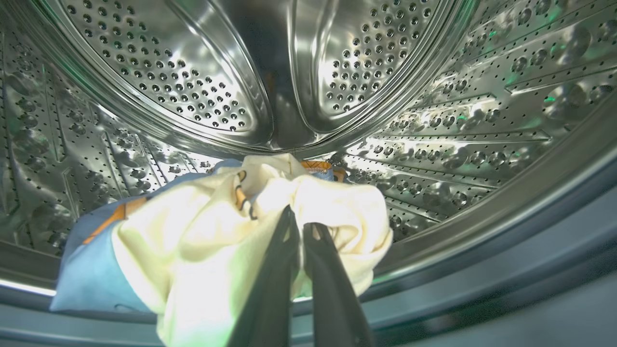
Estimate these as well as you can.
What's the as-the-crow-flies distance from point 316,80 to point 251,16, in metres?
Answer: Roughly 0.112 metres.
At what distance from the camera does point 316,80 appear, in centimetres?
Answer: Around 32.9 centimetres.
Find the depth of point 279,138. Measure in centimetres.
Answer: 38.4 centimetres.
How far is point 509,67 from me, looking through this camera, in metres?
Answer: It's 0.221 metres away.
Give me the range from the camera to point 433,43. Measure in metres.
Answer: Estimated at 0.294 metres.
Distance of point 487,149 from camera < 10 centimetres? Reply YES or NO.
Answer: NO
